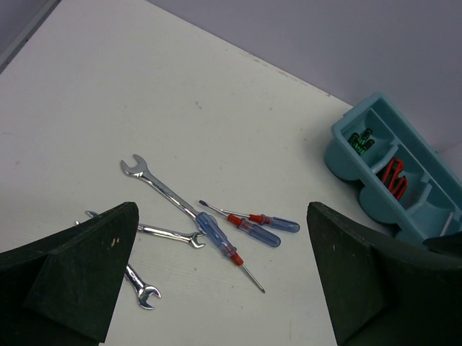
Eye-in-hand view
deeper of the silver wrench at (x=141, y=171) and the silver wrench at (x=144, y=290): The silver wrench at (x=141, y=171)
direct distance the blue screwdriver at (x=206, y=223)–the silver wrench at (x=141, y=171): 13 centimetres
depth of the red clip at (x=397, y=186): 68 centimetres
